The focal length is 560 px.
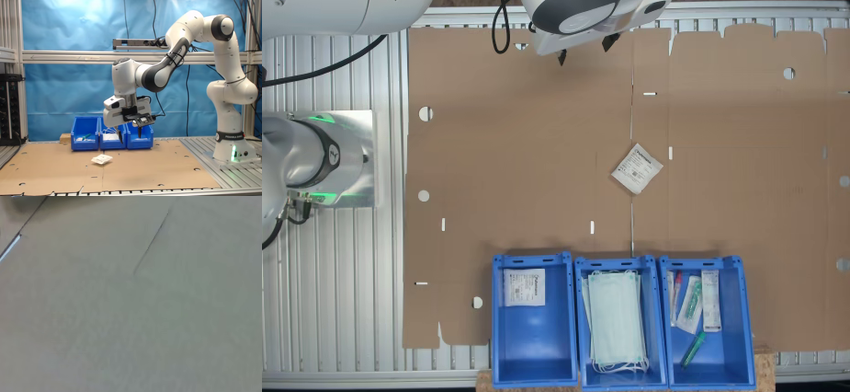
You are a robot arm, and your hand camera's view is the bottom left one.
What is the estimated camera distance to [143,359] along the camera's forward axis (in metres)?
0.297

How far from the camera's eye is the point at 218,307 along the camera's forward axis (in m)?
0.324

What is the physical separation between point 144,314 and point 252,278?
7.5cm

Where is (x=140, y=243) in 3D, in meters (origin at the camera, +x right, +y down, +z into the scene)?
(0.006, -0.031, 0.348)

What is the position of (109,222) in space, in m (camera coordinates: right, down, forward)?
(-0.014, -0.045, 0.356)

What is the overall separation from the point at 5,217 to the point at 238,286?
0.147 meters

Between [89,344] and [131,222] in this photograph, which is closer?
[89,344]

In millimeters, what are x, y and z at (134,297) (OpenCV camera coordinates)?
(2, 2, 322)

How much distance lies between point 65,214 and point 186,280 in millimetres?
87

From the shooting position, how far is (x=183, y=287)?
33.1cm

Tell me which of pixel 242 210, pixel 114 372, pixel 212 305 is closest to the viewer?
pixel 114 372

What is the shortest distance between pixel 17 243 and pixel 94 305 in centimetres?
6.2

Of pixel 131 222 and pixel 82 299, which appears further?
pixel 131 222

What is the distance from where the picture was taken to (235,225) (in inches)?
14.54

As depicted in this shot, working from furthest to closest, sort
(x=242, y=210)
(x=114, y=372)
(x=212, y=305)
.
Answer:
(x=242, y=210) → (x=212, y=305) → (x=114, y=372)

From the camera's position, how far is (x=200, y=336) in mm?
310

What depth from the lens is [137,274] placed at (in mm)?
333

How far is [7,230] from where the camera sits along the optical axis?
1.123 ft

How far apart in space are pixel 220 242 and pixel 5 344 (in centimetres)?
15.0

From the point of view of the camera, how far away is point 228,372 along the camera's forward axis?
0.298m

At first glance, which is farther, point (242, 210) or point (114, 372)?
point (242, 210)

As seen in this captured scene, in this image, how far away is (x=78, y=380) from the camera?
0.285 m

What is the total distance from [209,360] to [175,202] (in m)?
0.123
